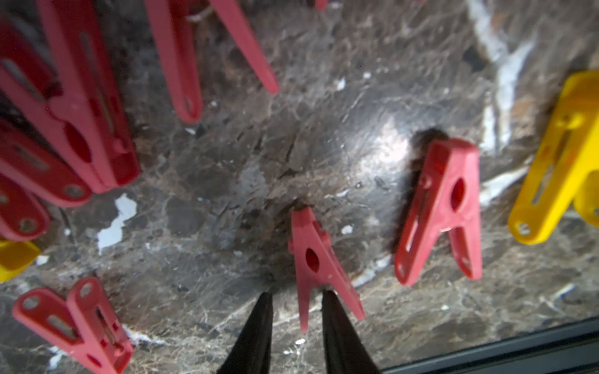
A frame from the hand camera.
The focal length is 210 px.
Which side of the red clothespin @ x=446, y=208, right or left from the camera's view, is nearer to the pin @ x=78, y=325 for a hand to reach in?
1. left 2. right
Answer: 1.
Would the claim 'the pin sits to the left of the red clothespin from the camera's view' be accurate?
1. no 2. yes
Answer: 2.
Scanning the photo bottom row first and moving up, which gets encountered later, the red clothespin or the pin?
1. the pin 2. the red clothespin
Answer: 2.
